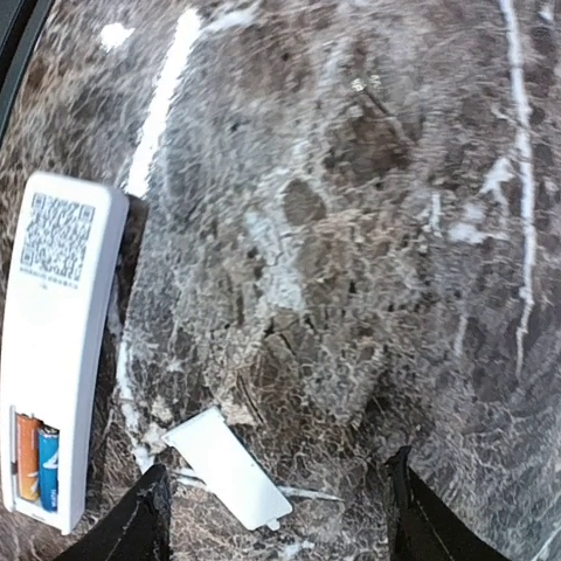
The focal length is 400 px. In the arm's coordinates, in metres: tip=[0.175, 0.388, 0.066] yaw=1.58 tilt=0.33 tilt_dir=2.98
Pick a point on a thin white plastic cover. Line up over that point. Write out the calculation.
Thin white plastic cover: at (208, 444)
Going straight down, the gripper lands at: (269, 398)
Offset right in the picture ≈ -0.025 m
Offset up in the picture ≈ -0.021 m
Picture right, in the arm's axes = (cos(yaw), sin(yaw)) = (cos(1.58), sin(1.58)) = (-0.009, 1.000)
Picture up, in the arm's axes = (-sin(yaw), cos(yaw)) = (-1.000, -0.009)
Move = offset right · picture right + offset up · picture up = -0.025 · (-0.009, 1.000) + (-0.021) · (-1.000, -0.009) = (0.021, -0.025) m
Goal = tip + move = (0.175, 0.388) + (0.021, -0.025) = (0.196, 0.363) m
Distance to move = √(0.021² + (-0.025)²) = 0.033 m
Lined up before the move (within 0.02 m)? 0.033 ≥ 0.02, so no
